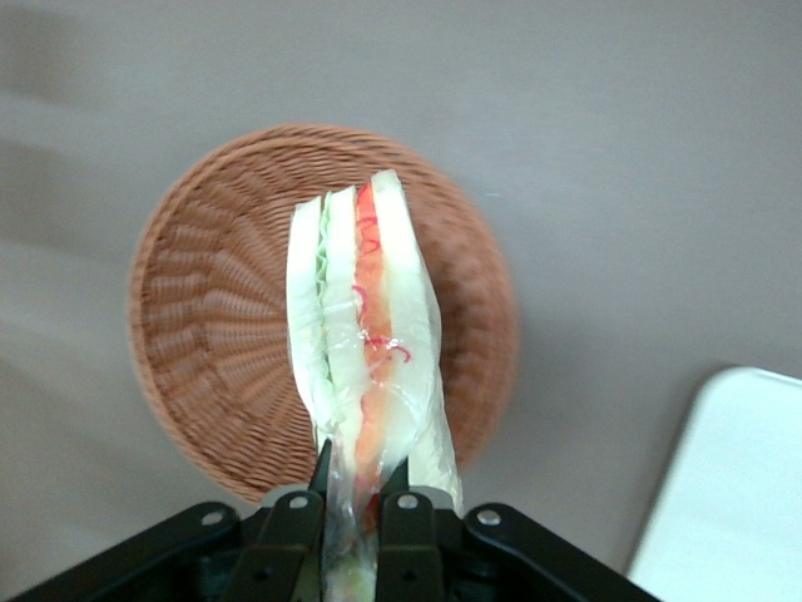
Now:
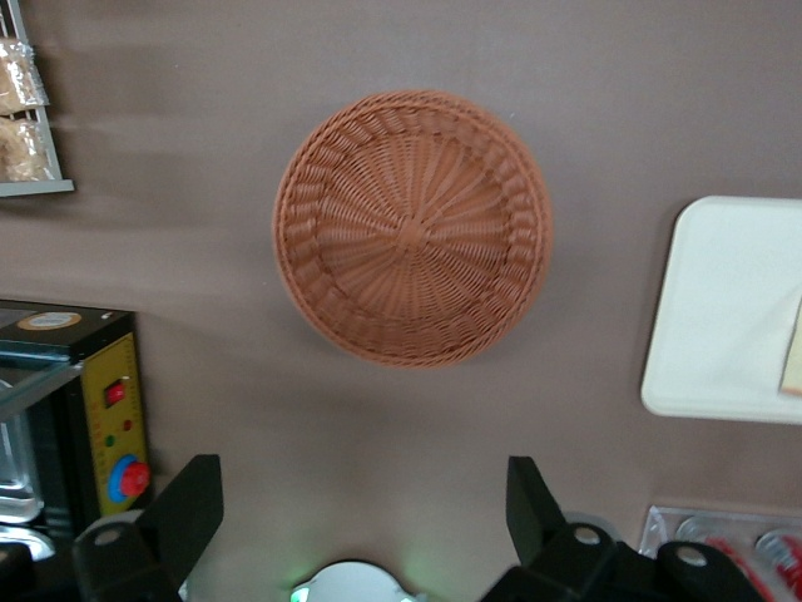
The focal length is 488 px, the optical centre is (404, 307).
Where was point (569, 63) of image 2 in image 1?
[585, 141]
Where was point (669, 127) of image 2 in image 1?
[713, 258]
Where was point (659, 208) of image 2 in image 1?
[680, 367]
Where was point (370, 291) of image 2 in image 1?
[257, 388]
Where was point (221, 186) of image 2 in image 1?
[97, 204]
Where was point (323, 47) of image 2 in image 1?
[261, 54]
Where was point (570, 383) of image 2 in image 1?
hidden
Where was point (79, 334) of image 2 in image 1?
out of view
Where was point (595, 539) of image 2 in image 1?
on the gripper
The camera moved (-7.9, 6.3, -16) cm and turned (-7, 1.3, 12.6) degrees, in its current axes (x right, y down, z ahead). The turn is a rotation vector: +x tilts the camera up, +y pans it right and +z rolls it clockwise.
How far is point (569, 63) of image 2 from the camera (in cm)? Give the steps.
Match in image 1: (585, 141)
Lens distortion: small
Corrected for the turn = (585, 141) rotated by (7, -1.3, -12.6) degrees = (533, 36)
Parallax in x = 533 - 569 = -36 px
Pixels from centre = 533 - 404 = 129 px
Depth = (focal length · move right - pixels from centre · move ahead) / parallax = (488 · (-7.9) - 129 · (-16)) / (-36) = (-3855.2 - (-2064)) / (-36) = -1791.2 / (-36) = 49.8 cm
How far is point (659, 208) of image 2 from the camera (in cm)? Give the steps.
Match in image 1: (680, 367)
Lens distortion: small
Corrected for the turn = (680, 367) rotated by (7, -1.3, -12.6) degrees = (665, 248)
Parallax in y = 248 - 208 = 40 px
Pixels from centre = 248 - 307 = -59 px
Depth = (focal length · move down - pixels from centre · move ahead) / parallax = (488 · 6.3 - (-59) · (-16)) / 40 = (3074.4 - 944) / 40 = 2130.4 / 40 = 53.3 cm
